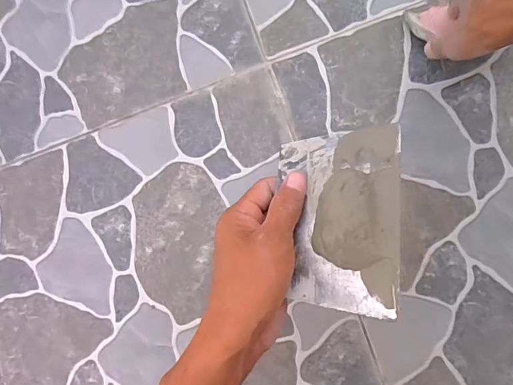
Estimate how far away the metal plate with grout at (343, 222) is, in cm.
29.3
